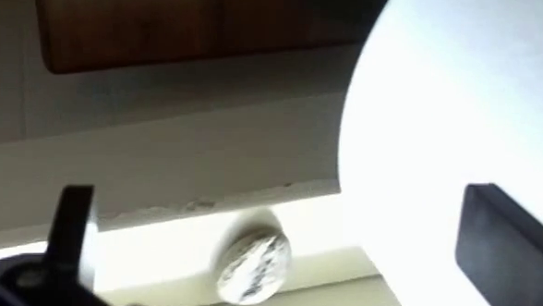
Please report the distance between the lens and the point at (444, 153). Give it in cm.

About 25.9 cm.

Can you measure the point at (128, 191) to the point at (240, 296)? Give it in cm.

Straight line: 10.0 cm.

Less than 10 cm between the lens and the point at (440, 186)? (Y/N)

N.

